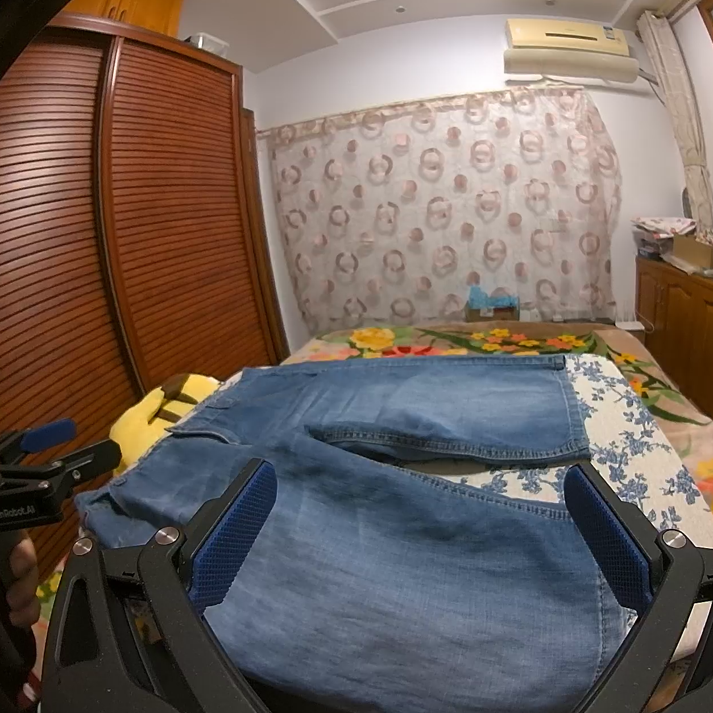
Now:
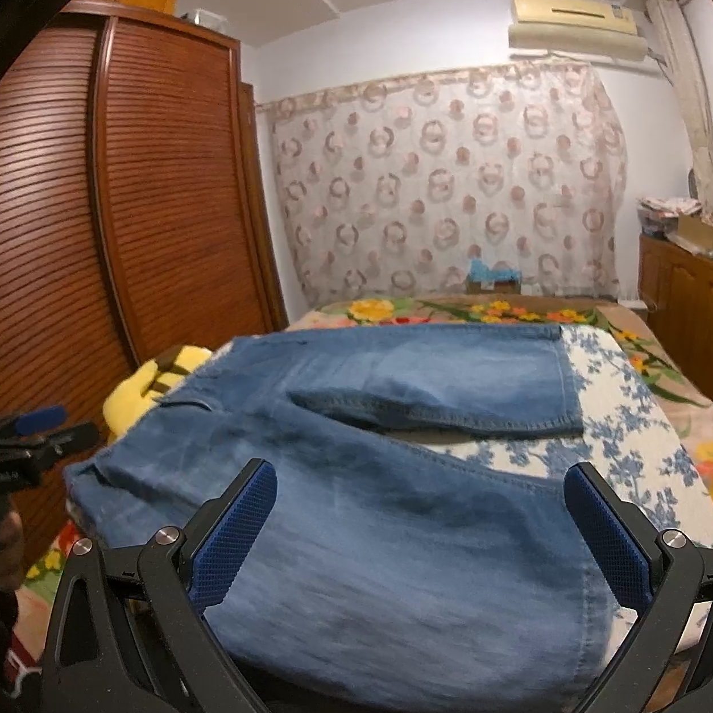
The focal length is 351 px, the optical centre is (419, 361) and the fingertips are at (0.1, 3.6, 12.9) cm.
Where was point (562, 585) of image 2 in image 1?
[578, 599]
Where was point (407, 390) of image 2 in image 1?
[420, 423]
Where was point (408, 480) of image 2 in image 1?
[429, 509]
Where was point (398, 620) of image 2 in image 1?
[427, 639]
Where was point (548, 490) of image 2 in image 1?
[560, 514]
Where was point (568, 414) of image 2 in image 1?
[575, 441]
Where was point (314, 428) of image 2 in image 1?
[335, 462]
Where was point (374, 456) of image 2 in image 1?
[395, 488]
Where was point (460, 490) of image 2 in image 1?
[479, 518]
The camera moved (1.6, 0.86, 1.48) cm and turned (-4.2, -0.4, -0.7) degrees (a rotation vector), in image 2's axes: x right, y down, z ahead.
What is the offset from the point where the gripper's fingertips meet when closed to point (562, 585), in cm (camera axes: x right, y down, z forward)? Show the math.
Same point in image 1: (578, 599)
Lens distortion: too large to triangulate
Depth: about 16.5 cm
Right of the camera: about 8.5 cm
Down from the camera: about 13.4 cm
Offset = (right, down, depth) - fingertips = (8.5, 13.4, 16.5) - (0.1, 3.6, 12.9) = (8.4, 9.8, 3.6) cm
Would closing now pinch that exact spot? no
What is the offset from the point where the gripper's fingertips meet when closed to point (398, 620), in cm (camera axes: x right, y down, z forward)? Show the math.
Same point in image 1: (427, 639)
Lens distortion: too large to triangulate
Depth: about 15.5 cm
Right of the camera: about -1.2 cm
Down from the camera: about 14.3 cm
Offset = (right, down, depth) - fingertips = (-1.2, 14.3, 15.5) - (0.1, 3.6, 12.9) = (-1.3, 10.7, 2.6) cm
Would closing now pinch that exact spot? no
